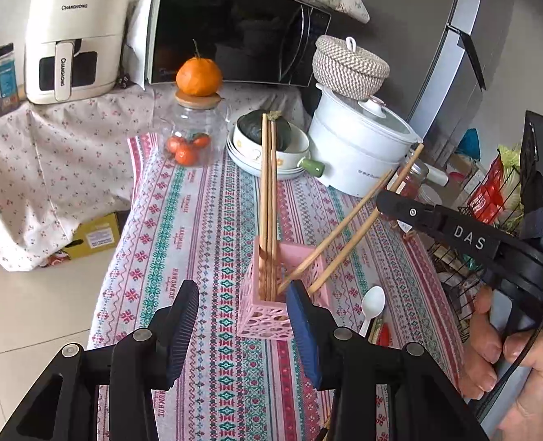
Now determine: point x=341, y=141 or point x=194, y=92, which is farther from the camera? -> Point x=341, y=141.
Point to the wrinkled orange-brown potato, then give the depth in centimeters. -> This photo doesn't show any wrinkled orange-brown potato.
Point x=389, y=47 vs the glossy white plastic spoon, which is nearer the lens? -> The glossy white plastic spoon.
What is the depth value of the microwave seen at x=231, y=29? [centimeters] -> Approx. 42.2 centimetres.
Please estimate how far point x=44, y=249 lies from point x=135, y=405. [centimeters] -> Approx. 60.3 centimetres.
